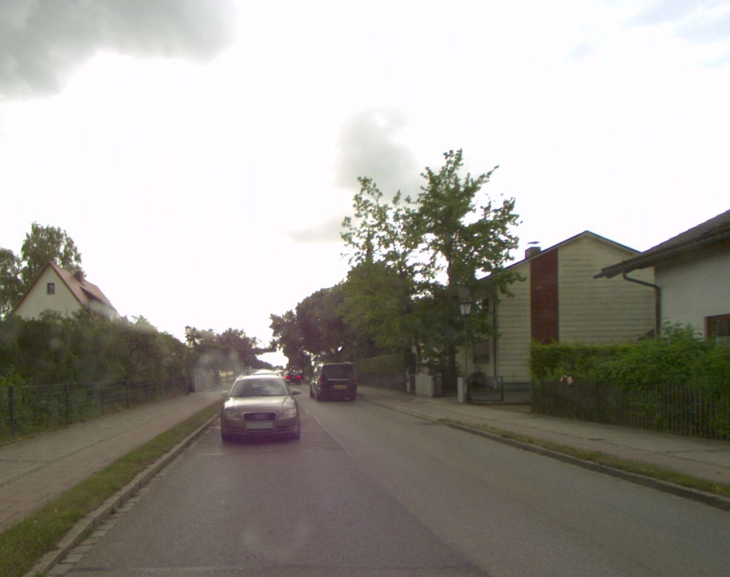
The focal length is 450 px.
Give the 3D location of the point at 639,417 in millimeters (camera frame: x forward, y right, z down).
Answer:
(10914, 5701, 2895)

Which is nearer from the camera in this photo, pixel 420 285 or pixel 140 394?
pixel 140 394

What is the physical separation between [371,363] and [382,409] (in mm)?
18236

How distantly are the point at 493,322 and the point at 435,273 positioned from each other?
18.3 ft

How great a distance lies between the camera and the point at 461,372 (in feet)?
104

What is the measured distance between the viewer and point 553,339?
27473mm

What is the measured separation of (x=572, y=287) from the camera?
28.3 metres

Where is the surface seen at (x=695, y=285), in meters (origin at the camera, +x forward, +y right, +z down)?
(15.98, 9.28, 0.18)

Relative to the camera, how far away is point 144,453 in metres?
7.21

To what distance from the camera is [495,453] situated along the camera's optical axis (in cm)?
906

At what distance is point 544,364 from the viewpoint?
1953cm

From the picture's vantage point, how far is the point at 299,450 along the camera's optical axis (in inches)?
341

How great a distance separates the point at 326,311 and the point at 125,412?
3847cm

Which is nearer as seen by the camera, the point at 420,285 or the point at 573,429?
the point at 573,429

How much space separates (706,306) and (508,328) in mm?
11856

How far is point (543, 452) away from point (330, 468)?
13.0ft

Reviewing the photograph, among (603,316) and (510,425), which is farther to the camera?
(603,316)

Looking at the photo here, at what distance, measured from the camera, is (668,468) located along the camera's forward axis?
7.62m

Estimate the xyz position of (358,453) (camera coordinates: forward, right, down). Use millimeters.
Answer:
(8494, -151, 3184)

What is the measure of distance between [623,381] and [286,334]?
152 feet

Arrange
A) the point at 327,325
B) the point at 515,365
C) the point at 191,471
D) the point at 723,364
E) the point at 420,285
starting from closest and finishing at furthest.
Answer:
the point at 191,471, the point at 723,364, the point at 420,285, the point at 515,365, the point at 327,325

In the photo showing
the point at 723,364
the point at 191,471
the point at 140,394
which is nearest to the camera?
the point at 191,471

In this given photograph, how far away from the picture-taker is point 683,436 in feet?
32.3
